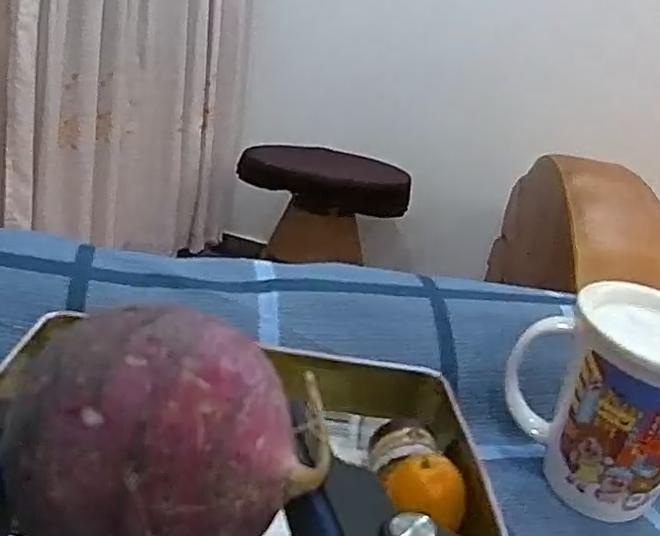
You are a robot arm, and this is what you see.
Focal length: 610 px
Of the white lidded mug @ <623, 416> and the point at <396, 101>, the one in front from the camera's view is the white lidded mug @ <623, 416>.
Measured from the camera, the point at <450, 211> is 252 cm away.
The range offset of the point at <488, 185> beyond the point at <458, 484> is 221 cm.
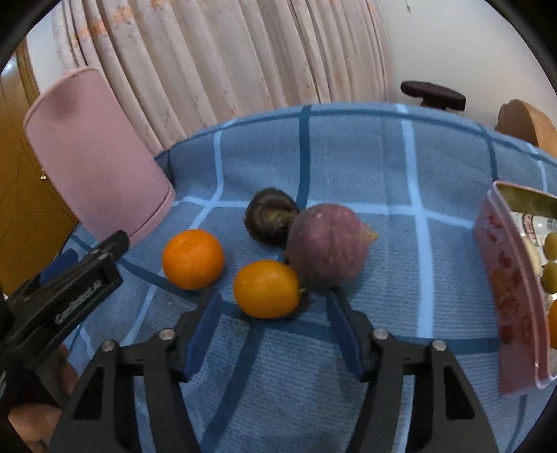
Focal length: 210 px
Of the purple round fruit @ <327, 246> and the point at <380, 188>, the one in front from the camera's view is the purple round fruit @ <327, 246>.
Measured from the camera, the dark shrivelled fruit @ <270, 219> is 15 cm away.
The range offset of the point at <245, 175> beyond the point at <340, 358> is 12 cm.
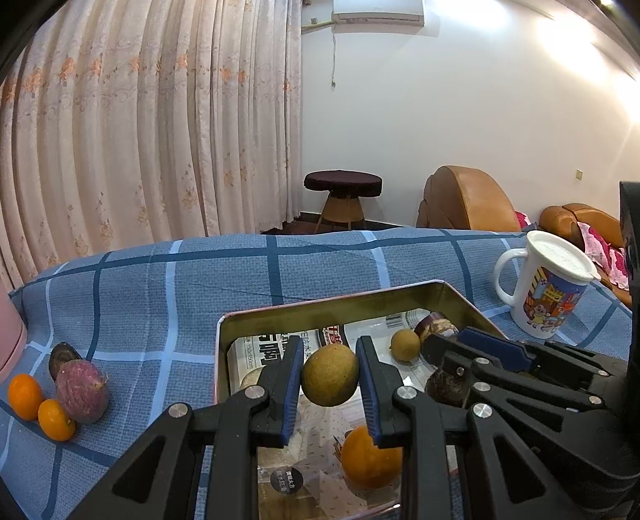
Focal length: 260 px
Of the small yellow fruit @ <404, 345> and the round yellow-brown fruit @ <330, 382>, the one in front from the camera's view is the round yellow-brown fruit.
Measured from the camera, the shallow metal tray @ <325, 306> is 20 cm away.
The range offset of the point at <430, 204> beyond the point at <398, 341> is 147 cm.
